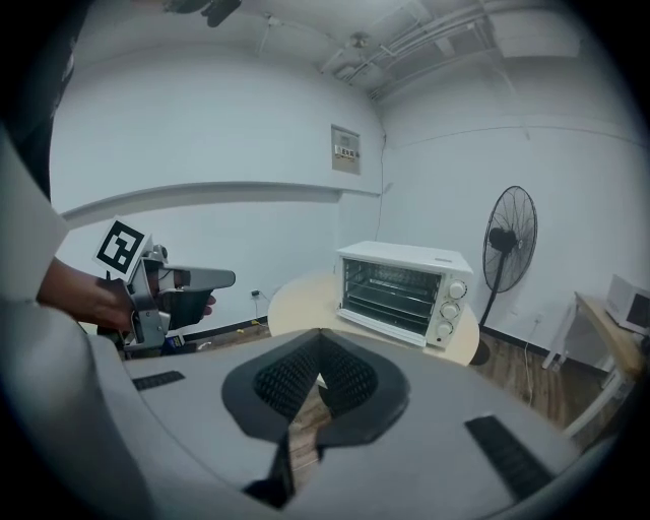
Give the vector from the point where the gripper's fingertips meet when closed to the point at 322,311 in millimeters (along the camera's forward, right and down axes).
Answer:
(530, 5, 181)

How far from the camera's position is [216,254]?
124.4 centimetres

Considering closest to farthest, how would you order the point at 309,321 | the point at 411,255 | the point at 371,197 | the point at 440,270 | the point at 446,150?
the point at 440,270 < the point at 411,255 < the point at 309,321 < the point at 446,150 < the point at 371,197

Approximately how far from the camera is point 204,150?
0.902 metres

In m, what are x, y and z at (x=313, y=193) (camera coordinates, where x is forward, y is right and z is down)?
(1.656, -0.109, -0.722)

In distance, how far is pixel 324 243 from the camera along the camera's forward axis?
1.859 meters

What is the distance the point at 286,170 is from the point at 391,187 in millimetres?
1421

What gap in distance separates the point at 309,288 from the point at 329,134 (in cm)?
167.9

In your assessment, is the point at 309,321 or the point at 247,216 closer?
the point at 309,321

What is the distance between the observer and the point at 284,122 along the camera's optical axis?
3.871 ft

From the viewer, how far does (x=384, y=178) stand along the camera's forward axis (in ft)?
6.432

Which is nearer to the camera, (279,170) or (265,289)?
(279,170)

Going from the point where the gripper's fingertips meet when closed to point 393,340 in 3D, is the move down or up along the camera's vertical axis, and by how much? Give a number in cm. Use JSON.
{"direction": "down", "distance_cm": 22.5}

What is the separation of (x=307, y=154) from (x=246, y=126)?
640 millimetres

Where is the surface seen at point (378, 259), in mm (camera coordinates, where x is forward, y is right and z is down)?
(448, 168, 7)

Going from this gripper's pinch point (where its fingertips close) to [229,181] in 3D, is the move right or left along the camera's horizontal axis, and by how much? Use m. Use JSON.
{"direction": "left", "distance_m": 0.770}

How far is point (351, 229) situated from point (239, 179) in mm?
1399

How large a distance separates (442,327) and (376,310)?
0.247 meters

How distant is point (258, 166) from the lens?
117.1 cm

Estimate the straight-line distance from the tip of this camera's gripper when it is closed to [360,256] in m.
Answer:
0.402

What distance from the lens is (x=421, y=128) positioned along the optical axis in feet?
4.440

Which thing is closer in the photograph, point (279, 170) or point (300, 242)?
point (279, 170)

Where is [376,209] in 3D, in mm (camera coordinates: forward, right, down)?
(2074, 765, -680)

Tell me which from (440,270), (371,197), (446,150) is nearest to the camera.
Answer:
(440,270)

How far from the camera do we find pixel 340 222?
188.0 cm

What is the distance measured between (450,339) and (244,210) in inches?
63.90

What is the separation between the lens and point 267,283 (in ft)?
5.165
